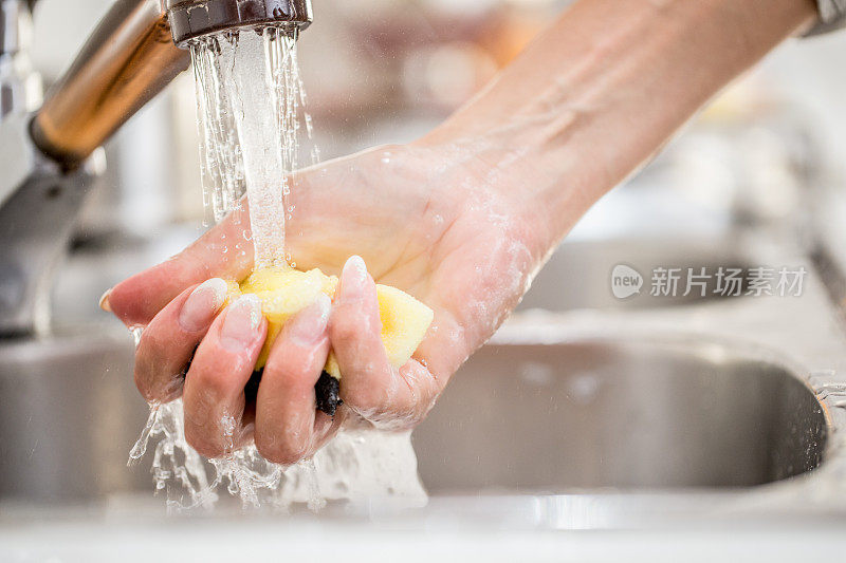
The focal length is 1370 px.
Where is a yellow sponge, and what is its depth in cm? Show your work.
Pixel: (307, 289)
Endpoints: (231, 287), (427, 330)
Size in the image = √((427 - 231)² + (330 - 287)²) = 201 px
Real size ≈ 6.5 cm
Distance from the camera = focal length × real size / size in the image = 1370 × 6.5 / 201 = 44.3 cm
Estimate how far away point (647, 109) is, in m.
0.557
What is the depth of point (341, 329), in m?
0.412
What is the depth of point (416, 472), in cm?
52.4
